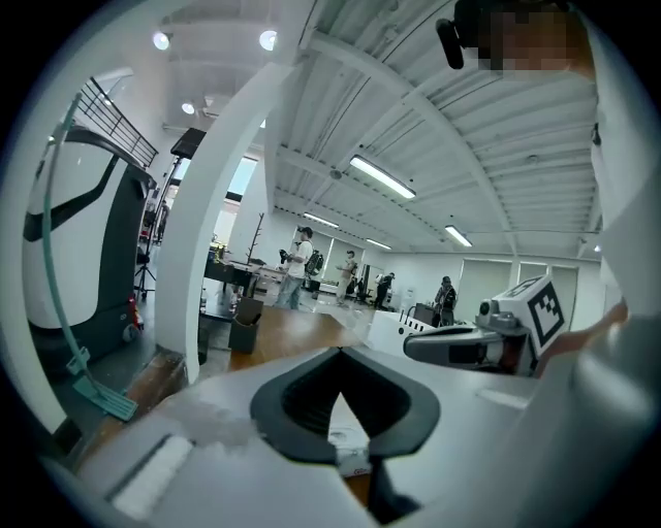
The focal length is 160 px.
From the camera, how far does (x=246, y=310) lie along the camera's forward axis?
1.504 feet

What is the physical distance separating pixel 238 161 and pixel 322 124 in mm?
1489

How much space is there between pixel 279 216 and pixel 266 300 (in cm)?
294.7

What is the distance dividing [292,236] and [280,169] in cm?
235.6

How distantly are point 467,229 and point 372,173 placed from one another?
2946mm

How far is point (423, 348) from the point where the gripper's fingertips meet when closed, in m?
0.101

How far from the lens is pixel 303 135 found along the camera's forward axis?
6.135 ft

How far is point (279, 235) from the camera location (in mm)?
4907

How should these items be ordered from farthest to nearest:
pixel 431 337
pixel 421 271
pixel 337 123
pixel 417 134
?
pixel 421 271
pixel 337 123
pixel 417 134
pixel 431 337

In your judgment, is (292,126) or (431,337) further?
(292,126)

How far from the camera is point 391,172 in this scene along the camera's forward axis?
221.0 centimetres

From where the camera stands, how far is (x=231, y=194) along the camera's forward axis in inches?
192.50

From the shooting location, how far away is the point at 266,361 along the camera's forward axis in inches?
16.50

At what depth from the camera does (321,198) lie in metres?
3.764

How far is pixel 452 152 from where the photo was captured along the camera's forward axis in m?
1.383

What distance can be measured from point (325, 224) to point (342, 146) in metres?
2.688

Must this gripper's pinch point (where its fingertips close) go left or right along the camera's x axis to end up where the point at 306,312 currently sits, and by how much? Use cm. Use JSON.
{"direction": "left", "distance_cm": 19.5}

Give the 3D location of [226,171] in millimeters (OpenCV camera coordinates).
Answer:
(-646, -583, 742)

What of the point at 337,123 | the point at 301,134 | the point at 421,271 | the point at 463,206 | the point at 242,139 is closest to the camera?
the point at 242,139

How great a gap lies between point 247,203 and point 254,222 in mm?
738

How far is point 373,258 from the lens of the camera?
468.1 centimetres

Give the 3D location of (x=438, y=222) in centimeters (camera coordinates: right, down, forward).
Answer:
(249.1, -110.7, 326.4)

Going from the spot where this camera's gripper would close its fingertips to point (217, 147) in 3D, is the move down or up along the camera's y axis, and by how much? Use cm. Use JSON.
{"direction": "up", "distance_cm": 76.4}

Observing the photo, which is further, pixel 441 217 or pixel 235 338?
pixel 441 217

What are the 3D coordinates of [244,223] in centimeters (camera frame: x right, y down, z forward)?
(-306.1, -153.7, 478.2)

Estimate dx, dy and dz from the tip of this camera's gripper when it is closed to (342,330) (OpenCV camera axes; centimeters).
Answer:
(3.9, 30.7, 75.5)
